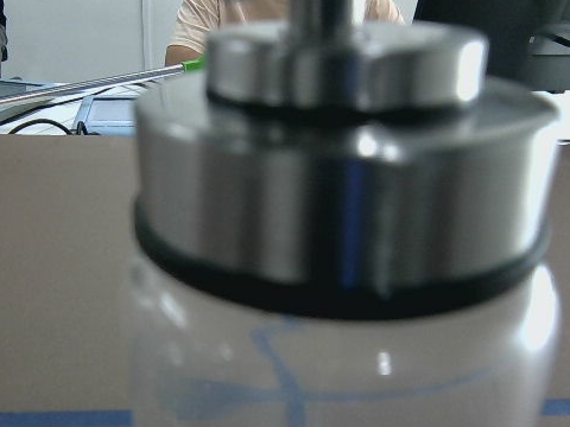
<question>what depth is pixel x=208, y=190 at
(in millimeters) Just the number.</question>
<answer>331</answer>
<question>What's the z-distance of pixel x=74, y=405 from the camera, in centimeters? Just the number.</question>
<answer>24.4</answer>
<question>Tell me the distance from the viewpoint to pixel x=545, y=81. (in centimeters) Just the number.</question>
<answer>79.6</answer>
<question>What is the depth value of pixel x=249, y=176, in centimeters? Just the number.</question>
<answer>32.1</answer>
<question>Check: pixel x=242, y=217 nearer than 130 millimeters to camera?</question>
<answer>No</answer>
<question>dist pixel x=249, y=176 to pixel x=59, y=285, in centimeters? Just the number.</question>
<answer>13.4</answer>
